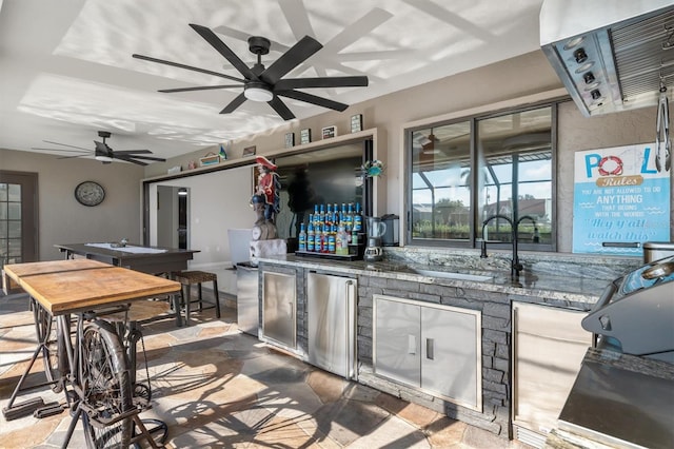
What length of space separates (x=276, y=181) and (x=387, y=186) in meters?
1.37

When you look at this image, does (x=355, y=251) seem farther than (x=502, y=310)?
Yes

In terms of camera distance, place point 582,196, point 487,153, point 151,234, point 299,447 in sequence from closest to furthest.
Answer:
1. point 299,447
2. point 582,196
3. point 487,153
4. point 151,234

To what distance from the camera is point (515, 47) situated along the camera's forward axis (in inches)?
95.7

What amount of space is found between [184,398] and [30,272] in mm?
1335

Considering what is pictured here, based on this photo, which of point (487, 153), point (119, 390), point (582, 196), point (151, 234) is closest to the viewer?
point (119, 390)

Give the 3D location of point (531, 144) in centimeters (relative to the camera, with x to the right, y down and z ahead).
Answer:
(140, -57, 254)

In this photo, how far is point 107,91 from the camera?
3.31 meters

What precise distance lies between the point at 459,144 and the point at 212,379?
274 centimetres

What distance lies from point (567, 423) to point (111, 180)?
8.33 metres

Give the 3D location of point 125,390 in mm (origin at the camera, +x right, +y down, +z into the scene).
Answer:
(-941, 739, 1569)

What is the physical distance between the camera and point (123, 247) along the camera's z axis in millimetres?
5184

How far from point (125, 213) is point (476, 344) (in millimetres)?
7462

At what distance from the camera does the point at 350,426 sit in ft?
6.99

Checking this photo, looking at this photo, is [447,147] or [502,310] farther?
[447,147]

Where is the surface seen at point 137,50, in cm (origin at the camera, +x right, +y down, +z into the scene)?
(-142, -124, 250)

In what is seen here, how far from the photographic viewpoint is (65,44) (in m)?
2.42

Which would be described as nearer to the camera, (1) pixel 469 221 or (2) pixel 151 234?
(1) pixel 469 221

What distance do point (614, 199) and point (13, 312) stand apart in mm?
6803

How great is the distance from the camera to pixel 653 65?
3.81 feet

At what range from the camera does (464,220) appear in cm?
287

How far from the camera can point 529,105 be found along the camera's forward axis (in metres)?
2.48

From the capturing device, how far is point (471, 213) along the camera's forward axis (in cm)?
280
